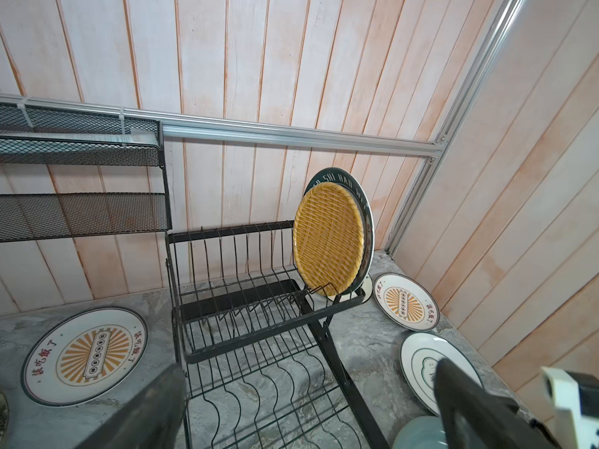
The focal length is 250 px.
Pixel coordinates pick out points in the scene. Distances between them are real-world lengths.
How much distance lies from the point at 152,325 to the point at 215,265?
7.54 inches

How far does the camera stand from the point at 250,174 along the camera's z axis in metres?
0.595

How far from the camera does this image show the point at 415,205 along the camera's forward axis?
85.7 cm

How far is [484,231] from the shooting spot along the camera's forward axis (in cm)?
68.7

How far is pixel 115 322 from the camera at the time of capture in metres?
0.528

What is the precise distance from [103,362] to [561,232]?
3.223 feet

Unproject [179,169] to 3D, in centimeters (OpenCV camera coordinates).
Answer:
(-24.3, -10.4, 52.6)

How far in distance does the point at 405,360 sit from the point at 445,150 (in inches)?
22.80

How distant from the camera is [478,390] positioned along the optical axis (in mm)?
72

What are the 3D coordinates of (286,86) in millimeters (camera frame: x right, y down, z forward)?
(-24, -263, 527)

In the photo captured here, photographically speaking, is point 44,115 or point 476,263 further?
point 476,263

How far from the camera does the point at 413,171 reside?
0.815 metres

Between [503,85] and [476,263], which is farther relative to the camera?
[476,263]

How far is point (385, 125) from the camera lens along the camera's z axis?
2.211ft

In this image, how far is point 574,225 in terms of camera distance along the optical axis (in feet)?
1.734

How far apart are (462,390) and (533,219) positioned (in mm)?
736

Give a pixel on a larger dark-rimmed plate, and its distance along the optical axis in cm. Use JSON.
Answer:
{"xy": [349, 185], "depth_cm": 37.6}

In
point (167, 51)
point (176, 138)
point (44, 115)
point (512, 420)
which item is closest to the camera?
point (512, 420)
